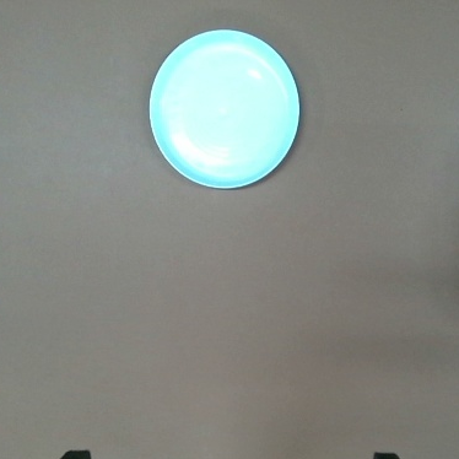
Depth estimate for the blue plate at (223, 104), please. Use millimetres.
Roughly 594 mm.
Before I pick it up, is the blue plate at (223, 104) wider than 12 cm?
yes
